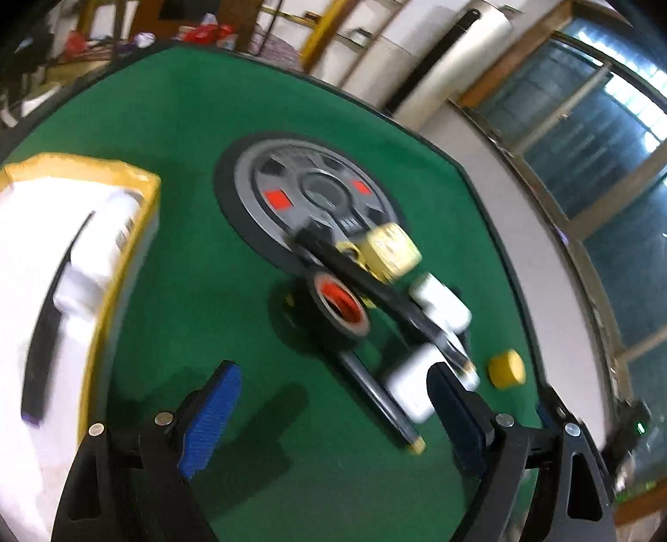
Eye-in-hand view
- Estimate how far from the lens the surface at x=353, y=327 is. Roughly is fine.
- I'd say 162 millimeters.
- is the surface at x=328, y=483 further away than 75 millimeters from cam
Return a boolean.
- true
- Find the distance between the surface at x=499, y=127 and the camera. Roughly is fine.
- I'd estimate 1376 millimeters.
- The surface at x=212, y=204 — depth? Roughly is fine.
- Around 195 millimeters.
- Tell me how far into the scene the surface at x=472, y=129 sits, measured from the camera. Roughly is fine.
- Close to 1435 millimeters.
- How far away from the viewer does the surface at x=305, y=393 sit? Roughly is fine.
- Roughly 155 millimeters.
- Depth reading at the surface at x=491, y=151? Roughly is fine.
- It's 1277 millimeters away.
